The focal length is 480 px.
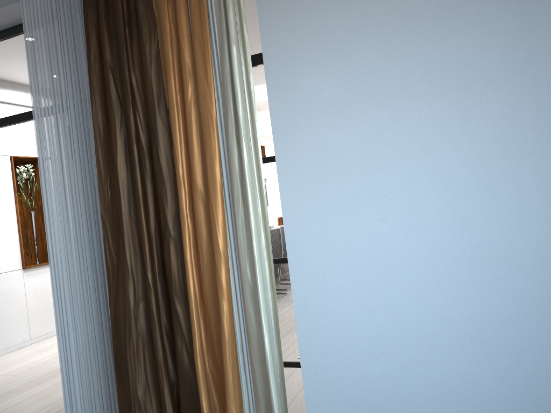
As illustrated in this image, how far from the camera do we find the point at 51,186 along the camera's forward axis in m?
2.60

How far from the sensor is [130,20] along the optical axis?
2324mm

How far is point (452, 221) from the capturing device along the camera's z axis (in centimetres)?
189

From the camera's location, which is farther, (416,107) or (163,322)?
(163,322)

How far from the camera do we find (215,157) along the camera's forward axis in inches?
84.3

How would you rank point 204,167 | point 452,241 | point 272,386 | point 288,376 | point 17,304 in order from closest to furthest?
point 452,241
point 272,386
point 204,167
point 288,376
point 17,304

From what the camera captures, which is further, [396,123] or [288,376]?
[288,376]

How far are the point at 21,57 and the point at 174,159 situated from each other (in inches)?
59.9

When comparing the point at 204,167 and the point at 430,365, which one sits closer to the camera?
the point at 430,365

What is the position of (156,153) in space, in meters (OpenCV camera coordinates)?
(-0.56, -0.19, 2.25)

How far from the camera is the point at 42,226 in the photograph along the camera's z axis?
6504mm

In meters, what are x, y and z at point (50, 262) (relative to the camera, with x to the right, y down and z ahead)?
(-1.23, 0.38, 2.60)

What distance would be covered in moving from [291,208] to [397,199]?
47cm

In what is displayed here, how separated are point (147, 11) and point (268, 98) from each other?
742 millimetres

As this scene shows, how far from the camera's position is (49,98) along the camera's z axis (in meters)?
2.59

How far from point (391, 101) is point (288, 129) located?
47 centimetres

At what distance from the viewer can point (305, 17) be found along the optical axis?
209 cm

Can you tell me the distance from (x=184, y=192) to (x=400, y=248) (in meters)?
0.98

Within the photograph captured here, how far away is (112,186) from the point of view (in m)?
2.29

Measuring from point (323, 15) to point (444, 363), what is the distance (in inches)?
60.3

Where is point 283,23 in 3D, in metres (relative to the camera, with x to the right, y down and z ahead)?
(0.03, -0.76, 2.13)

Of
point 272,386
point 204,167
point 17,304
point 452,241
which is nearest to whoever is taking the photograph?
point 452,241

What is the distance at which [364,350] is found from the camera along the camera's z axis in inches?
80.1
